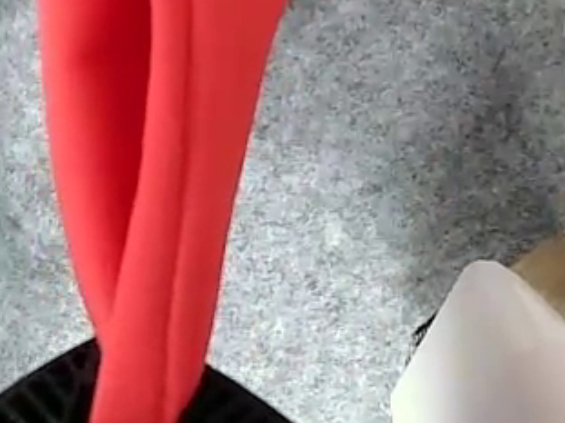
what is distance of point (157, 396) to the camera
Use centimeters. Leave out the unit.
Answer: 11.1
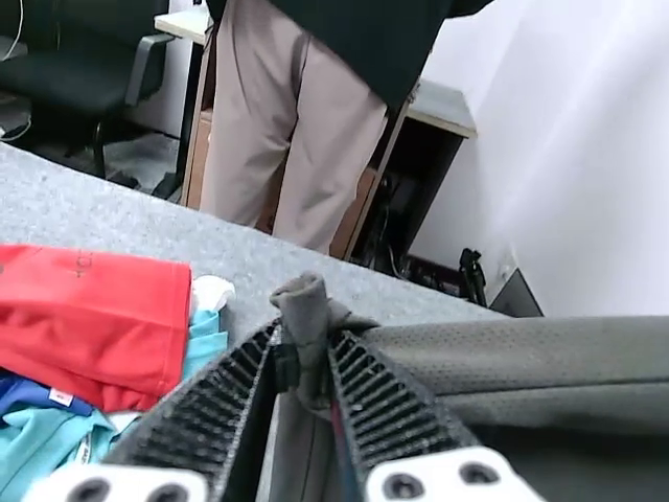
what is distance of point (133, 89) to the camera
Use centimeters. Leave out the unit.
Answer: 146.1
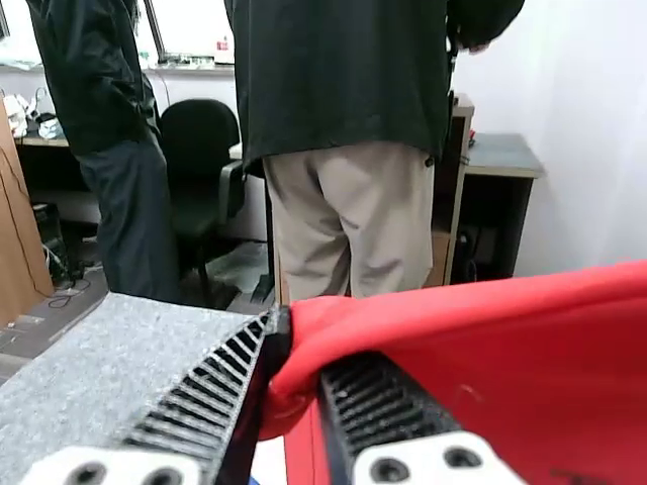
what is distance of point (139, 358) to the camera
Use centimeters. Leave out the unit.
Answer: 70.1
